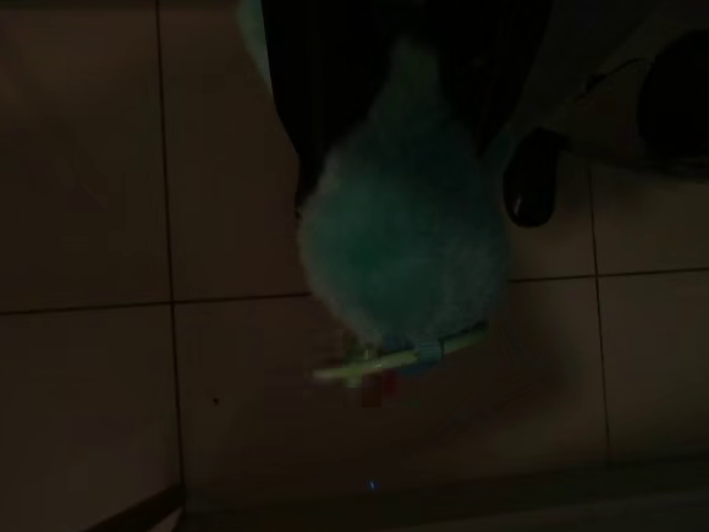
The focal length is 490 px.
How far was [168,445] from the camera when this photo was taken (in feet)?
2.041

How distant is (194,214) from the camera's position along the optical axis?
0.634 meters

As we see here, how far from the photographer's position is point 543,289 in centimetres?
69.9

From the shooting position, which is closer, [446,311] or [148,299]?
[446,311]

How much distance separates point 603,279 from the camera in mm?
717

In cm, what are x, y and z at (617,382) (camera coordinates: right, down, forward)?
(39.5, 17.4, 72.6)

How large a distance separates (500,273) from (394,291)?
0.017 meters

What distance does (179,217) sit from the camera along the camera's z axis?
2.075 ft

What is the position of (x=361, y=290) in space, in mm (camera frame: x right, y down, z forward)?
(1, 4, 74)

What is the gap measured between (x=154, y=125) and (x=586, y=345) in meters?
0.681

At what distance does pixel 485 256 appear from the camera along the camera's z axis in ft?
0.243

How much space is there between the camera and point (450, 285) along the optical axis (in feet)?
0.240

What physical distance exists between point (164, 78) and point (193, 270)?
10.13 inches

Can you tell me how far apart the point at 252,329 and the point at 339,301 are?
1.913 ft

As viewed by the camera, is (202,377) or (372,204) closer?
(372,204)

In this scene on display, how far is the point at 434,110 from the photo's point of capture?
71mm

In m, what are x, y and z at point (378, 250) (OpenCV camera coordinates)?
(0.003, -0.002, 0.071)

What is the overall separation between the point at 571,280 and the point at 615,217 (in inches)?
4.47

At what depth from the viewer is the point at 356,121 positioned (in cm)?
7.0

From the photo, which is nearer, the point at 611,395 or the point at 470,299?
the point at 470,299

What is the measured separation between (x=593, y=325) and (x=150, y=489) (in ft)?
2.162
